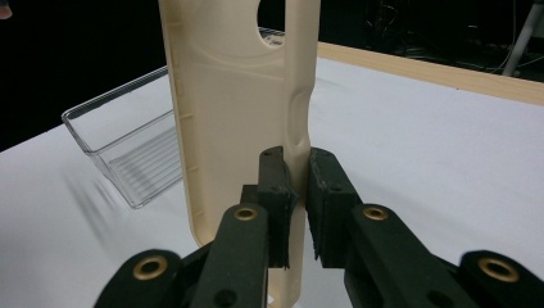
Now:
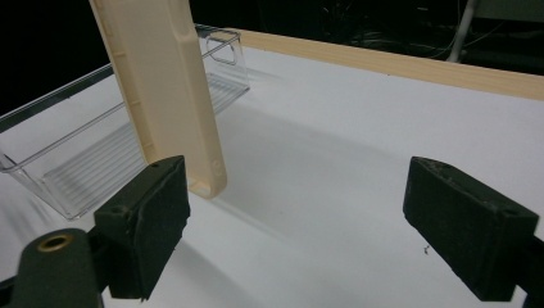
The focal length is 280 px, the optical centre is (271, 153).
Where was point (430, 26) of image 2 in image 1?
[479, 44]
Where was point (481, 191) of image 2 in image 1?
on the gripper
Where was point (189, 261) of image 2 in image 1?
hidden
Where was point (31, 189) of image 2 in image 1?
[105, 174]
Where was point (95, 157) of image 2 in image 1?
[156, 149]
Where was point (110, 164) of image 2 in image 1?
[171, 158]
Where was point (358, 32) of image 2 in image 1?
[400, 47]
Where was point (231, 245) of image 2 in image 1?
hidden
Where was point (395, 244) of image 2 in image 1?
hidden
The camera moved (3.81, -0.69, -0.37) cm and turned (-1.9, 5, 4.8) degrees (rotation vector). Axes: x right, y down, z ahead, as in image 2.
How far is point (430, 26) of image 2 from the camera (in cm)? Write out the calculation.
In image 1: (479, 44)
Lens distortion: small
Without the rotation = (479, 44) rotated by (1.9, -5, -4.8) degrees = (436, 24)
Parallax in x = 436 - 430 = 6 px, too small to triangulate
Depth by eye ≈ 168.2 cm
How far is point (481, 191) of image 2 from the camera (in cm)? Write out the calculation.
In image 1: it moves with the camera, so can't triangulate
Depth by eye ≈ 7.0 cm
